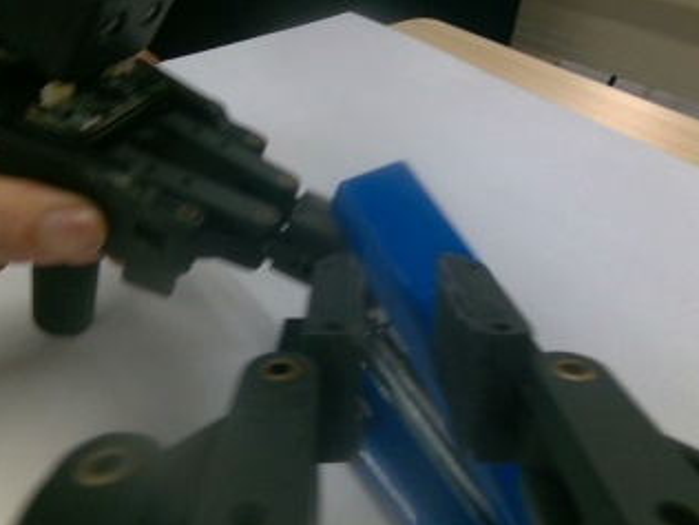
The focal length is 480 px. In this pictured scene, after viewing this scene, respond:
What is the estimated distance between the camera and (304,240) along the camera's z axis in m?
0.147

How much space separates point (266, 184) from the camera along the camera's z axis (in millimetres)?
158

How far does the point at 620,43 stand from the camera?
1.258 metres

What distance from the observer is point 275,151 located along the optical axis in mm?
307

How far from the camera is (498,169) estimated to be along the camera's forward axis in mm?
283

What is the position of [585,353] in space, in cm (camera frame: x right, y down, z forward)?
(9.3, 3.6, 18.9)

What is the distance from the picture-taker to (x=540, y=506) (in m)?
0.069

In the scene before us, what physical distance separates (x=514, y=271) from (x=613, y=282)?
0.143 ft

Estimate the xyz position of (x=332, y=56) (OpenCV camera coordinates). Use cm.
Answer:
(-1.4, -17.9, 41.7)

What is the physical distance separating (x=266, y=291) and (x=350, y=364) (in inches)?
5.85

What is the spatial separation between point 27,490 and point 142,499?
0.145 m

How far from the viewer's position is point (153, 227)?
0.132 m

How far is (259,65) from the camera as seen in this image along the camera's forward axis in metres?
0.412

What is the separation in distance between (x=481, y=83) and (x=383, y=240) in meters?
0.295

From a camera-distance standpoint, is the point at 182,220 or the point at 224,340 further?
the point at 224,340

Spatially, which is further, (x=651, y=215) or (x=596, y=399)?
(x=651, y=215)

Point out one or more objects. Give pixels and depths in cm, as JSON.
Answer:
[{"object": "stapler", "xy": [394, 235], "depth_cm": 12.3}]

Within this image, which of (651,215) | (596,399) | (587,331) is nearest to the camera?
(596,399)
